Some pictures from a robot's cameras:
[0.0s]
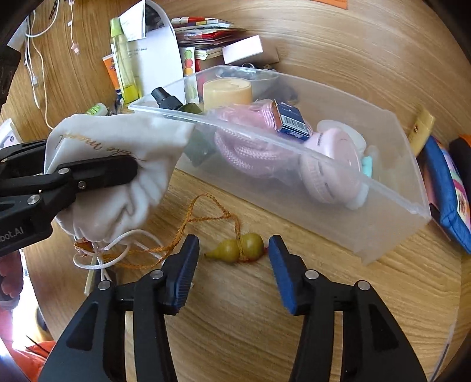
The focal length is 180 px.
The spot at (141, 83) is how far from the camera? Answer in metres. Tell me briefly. Maybe 0.302 m.
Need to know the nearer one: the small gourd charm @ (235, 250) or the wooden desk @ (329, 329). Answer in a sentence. The closer one is the wooden desk.
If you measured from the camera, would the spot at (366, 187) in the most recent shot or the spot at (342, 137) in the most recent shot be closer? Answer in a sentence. Pretty sure it's the spot at (366, 187) in the most recent shot.
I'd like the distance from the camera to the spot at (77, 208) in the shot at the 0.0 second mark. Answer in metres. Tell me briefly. 0.075 m from the camera.
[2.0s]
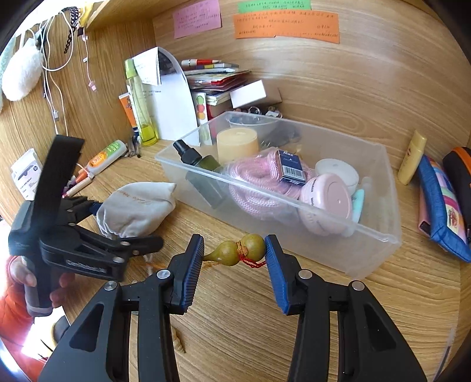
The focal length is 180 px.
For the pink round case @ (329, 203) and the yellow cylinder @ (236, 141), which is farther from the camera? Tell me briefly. The yellow cylinder.
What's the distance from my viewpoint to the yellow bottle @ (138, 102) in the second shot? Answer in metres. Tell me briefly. 0.323 m from the camera.
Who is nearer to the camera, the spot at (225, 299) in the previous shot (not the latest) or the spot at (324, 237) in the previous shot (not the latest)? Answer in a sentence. The spot at (225, 299) in the previous shot (not the latest) is the nearer one.
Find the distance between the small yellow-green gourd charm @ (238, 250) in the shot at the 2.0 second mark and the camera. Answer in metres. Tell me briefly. Depth: 0.108 m.
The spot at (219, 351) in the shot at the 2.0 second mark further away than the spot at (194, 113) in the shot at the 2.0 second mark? no
